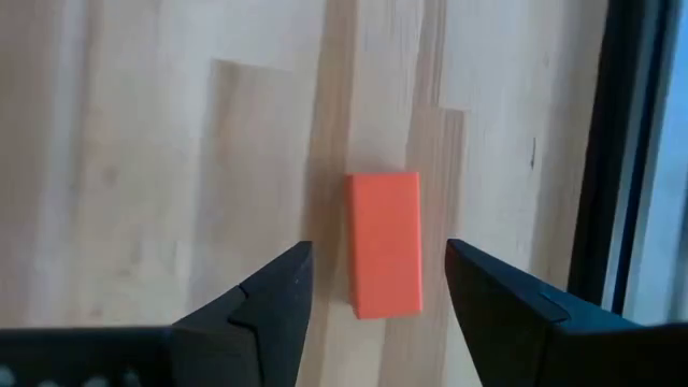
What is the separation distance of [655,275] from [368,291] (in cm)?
16.9

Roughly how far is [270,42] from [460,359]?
0.175 metres

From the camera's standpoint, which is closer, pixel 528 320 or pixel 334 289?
pixel 528 320

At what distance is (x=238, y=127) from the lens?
0.482 ft

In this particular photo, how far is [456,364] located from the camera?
176 millimetres

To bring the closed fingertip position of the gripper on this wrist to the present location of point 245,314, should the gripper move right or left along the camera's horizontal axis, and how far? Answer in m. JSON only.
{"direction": "left", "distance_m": 0.029}

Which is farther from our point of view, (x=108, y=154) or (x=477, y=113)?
(x=477, y=113)

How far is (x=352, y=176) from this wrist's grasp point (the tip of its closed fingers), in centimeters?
4.3

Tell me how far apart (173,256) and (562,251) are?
190 millimetres

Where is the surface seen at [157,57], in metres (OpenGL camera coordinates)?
(-0.077, 0.055, -0.139)

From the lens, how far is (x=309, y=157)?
154 millimetres

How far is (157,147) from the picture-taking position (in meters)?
0.141

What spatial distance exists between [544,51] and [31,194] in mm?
234

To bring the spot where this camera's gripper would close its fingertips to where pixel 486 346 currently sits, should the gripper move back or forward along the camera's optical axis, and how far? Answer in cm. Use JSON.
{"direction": "back", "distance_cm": 2.7}

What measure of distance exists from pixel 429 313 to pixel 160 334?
0.154 meters

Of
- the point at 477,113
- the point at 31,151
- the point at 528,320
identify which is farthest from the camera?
the point at 477,113

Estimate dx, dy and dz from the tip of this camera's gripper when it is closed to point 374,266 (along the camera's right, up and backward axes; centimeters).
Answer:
(-0.1, -1.1, -3.4)

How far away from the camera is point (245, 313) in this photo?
0.063m

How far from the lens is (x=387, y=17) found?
0.511 feet

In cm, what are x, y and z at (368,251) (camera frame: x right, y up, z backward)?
(0.7, -2.3, -14.2)

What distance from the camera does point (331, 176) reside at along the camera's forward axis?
15.6 cm

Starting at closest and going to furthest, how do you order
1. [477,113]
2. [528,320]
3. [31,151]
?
[528,320], [31,151], [477,113]

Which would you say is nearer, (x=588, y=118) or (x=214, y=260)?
(x=214, y=260)

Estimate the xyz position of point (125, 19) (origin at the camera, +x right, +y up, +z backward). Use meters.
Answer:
(-0.088, 0.068, -0.135)

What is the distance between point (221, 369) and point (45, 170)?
137 millimetres

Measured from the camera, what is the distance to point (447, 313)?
0.173 meters

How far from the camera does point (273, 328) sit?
0.222 feet
